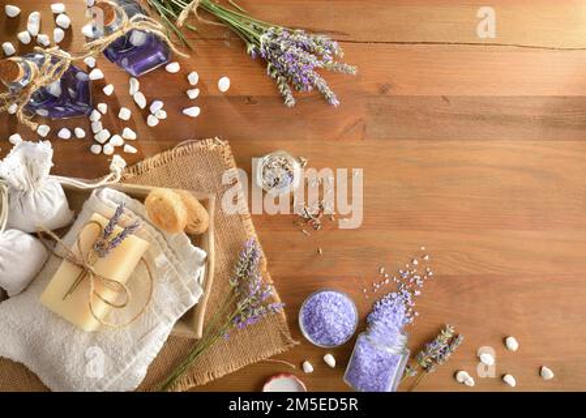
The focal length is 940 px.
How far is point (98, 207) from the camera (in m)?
0.77
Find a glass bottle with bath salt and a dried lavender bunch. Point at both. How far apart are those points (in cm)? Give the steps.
Glass bottle with bath salt: at (377, 362), depth ≈ 82.0 cm
Dried lavender bunch: at (234, 308), depth ≈ 84.8 cm
Gap in the image plane ≈ 13.5 cm
Depth gap = 84.8 - 82.0 = 2.8 cm
Straight-line distance = √(gap in the image plane² + depth gap²) = √(13.5² + 2.8²) = 13.8 cm
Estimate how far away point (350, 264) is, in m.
0.85
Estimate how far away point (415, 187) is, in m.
0.85
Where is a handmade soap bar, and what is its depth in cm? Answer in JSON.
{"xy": [102, 268], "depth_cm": 75.8}
